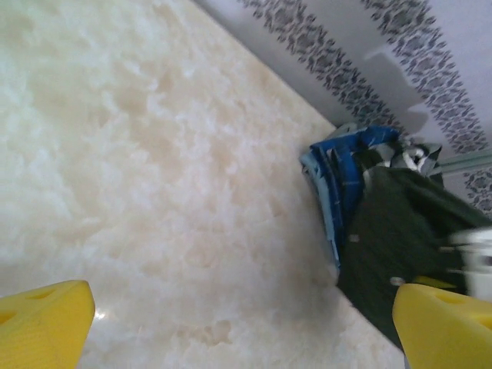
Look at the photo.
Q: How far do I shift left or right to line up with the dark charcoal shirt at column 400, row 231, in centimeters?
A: Right: 17.0 cm.
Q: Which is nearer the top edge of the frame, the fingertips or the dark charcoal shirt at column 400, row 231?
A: The dark charcoal shirt at column 400, row 231.
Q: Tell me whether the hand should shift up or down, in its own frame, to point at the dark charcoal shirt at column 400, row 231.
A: Down.
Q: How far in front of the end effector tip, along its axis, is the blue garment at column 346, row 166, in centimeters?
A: 38.0 cm.
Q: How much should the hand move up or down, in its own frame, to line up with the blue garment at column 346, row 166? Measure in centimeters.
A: Down: 11.0 cm.
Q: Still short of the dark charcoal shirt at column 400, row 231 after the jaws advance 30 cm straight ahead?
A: No.
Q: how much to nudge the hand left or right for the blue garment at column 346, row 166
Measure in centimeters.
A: Right: 16.5 cm.
